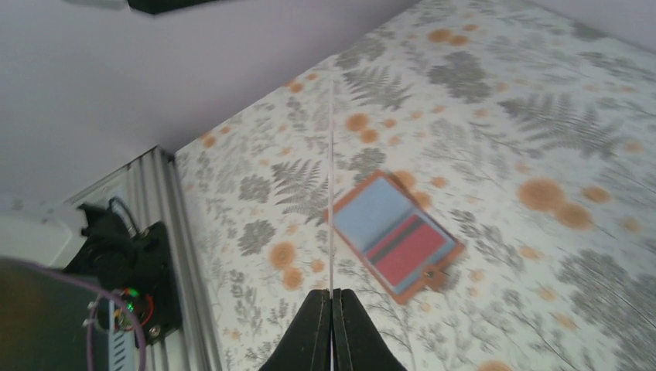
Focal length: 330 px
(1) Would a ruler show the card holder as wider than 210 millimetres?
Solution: Nope
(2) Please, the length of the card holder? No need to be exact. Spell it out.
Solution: One hundred sixty-seven millimetres
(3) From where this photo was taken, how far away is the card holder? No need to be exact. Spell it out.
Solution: Four hundred seven millimetres
